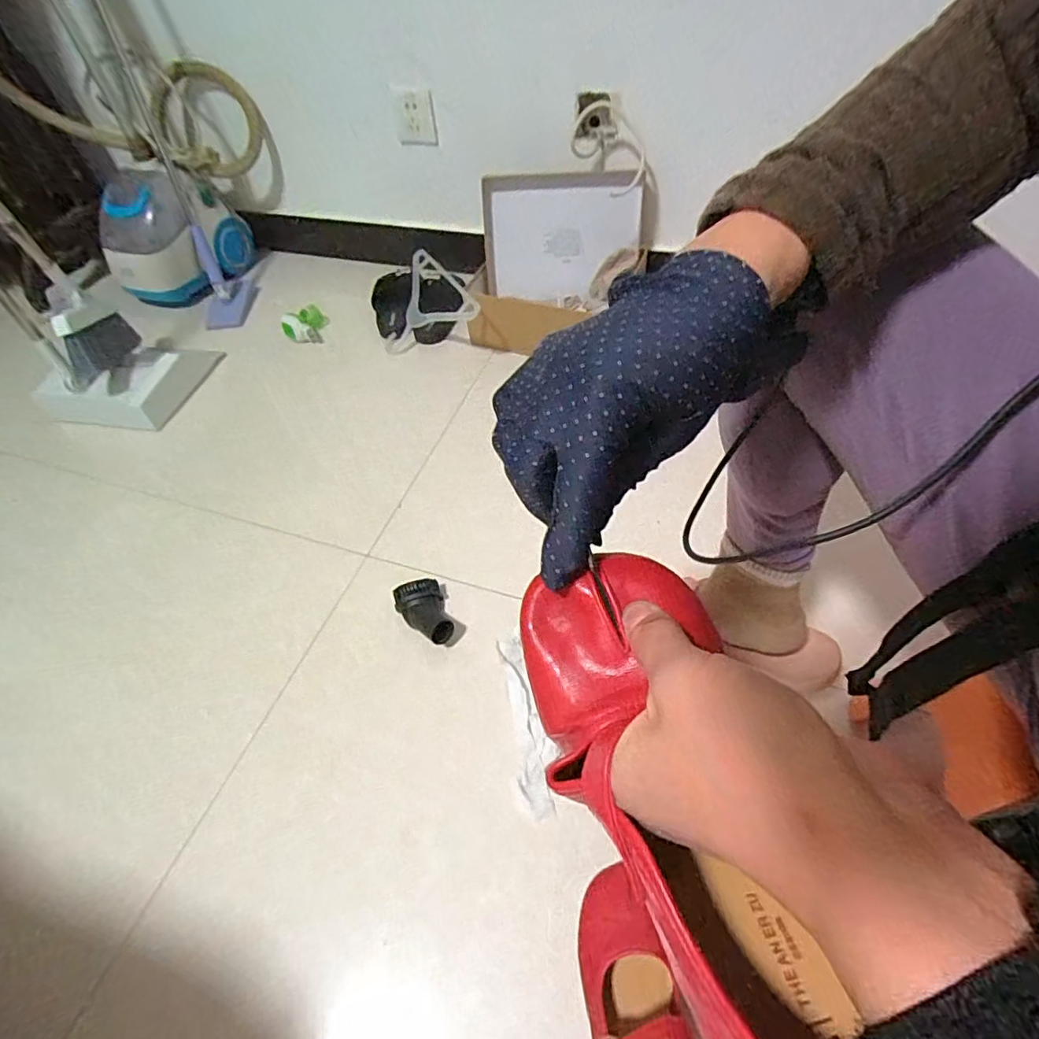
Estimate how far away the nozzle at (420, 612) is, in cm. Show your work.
Edges: (418, 579), (440, 646)
Actual size: about 9.8 cm
Size in the image = sqrt((440 - 418)^2 + (646 - 579)^2) = 71 px
Focal length: about 550 px
Distance = focal length * actual size / size in the image = 550 * 9.8 / 71 = 75.9 cm
